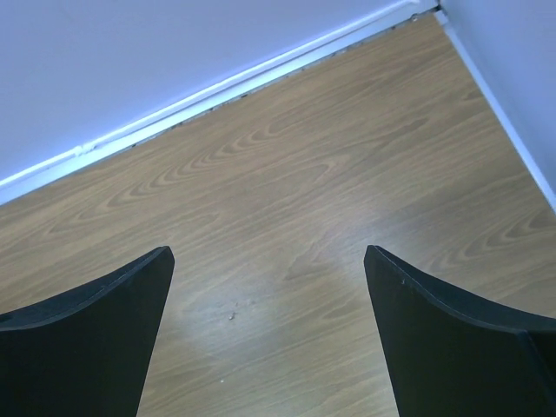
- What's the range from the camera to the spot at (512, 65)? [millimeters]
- 409 millimeters.
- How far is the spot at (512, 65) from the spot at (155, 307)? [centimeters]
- 48.2 centimeters.
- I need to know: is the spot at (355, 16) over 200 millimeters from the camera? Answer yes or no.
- Yes.
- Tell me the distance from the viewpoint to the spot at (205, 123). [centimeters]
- 46.0 centimeters.
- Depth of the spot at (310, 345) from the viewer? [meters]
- 0.390 meters.
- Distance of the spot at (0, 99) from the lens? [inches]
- 14.3 inches.
